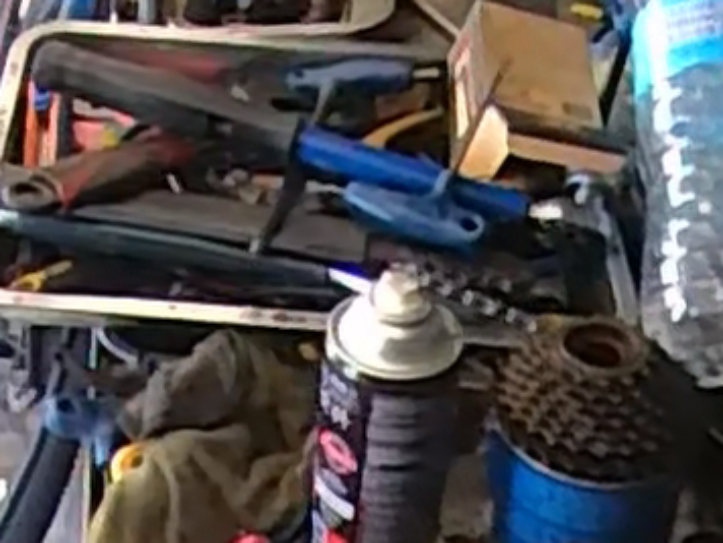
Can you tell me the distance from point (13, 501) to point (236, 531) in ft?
3.045

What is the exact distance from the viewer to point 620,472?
72.9 centimetres

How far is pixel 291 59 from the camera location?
3.392 feet

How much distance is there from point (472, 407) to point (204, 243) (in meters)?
0.182

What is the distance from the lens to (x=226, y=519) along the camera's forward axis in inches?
29.23

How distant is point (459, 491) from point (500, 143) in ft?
0.681

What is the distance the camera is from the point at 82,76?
0.890m

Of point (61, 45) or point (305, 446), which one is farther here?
point (61, 45)

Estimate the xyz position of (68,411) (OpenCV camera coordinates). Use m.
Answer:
(-0.167, 0.080, 0.819)

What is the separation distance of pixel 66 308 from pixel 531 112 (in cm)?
31.4

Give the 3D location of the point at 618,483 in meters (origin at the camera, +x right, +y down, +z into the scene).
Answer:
(0.123, 0.102, 0.730)

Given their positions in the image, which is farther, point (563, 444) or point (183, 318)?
point (183, 318)

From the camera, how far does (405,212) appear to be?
2.827 ft

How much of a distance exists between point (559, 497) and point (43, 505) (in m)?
0.982

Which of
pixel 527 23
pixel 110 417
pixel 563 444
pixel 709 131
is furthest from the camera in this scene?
pixel 527 23

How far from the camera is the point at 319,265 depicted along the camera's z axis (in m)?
0.848

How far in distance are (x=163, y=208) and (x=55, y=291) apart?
0.081 m

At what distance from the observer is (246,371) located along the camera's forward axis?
0.792m

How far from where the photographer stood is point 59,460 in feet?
5.162

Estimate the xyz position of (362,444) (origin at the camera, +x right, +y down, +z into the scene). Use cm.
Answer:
(0.0, 8.3, 70.7)

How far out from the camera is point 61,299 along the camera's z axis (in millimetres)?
812

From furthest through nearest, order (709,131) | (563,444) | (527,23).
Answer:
1. (527,23)
2. (709,131)
3. (563,444)

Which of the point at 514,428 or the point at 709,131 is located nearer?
the point at 514,428
